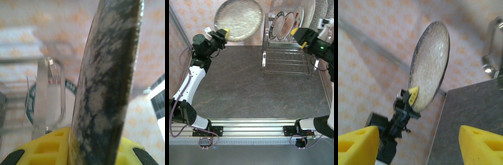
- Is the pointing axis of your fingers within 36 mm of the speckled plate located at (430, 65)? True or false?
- false
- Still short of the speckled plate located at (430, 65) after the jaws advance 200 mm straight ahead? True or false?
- true
